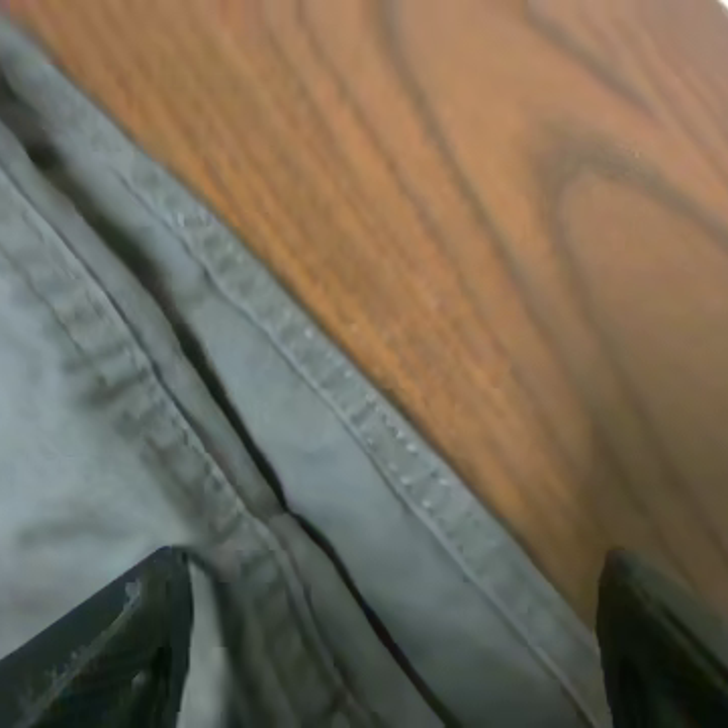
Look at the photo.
Question for the scene: gripper goes 30 millimetres ahead in its facing direction — is the stitched hem at x=360, y=435 still beyond it? Answer yes or no.
yes
distance left right from fingers to the stitched hem at x=360, y=435 in millimetres?
left by 7
